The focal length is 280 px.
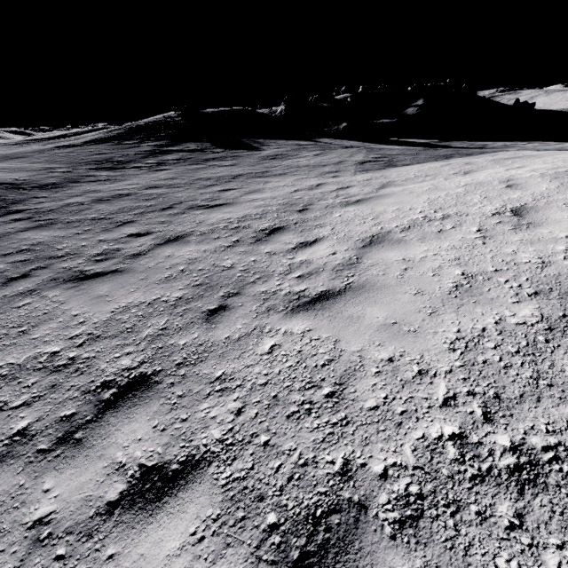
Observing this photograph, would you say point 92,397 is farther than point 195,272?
No

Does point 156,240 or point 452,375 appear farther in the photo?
point 156,240

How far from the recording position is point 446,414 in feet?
6.67

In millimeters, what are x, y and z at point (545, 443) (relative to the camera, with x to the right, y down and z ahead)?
(1619, 987, 1759)

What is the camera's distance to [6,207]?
8914 mm

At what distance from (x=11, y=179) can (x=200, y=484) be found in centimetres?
1536

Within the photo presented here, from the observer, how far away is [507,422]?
6.25 feet

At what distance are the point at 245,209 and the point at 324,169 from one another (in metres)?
5.45

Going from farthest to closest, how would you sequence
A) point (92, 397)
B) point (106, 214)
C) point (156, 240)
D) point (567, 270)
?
point (106, 214)
point (156, 240)
point (567, 270)
point (92, 397)

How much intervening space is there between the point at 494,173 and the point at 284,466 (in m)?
7.92

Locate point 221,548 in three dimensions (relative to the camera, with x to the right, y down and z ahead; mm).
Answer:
(-362, 1531, 1642)

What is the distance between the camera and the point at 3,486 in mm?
2115

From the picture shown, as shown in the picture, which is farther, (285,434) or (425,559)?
(285,434)

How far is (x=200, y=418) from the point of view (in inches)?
96.1

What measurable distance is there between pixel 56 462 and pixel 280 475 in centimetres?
180

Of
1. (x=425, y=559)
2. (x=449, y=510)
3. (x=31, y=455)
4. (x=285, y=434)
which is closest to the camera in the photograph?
(x=425, y=559)

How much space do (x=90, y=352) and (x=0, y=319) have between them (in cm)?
198

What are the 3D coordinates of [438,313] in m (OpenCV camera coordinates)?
(1.58, 0.30, 2.89)

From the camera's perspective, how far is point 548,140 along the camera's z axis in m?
53.2

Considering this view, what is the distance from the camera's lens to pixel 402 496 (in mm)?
1682

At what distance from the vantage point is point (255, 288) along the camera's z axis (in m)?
4.14

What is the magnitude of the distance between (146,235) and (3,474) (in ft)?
17.0

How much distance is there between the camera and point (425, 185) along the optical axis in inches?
272
